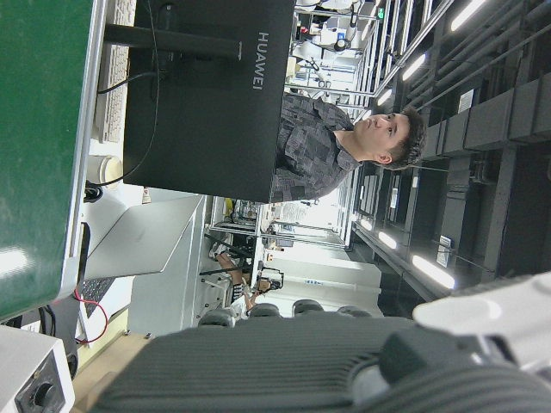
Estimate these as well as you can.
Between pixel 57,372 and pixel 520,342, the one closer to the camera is pixel 520,342.
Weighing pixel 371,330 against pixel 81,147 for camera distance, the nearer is pixel 371,330.
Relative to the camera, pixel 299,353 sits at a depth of 7.9cm.
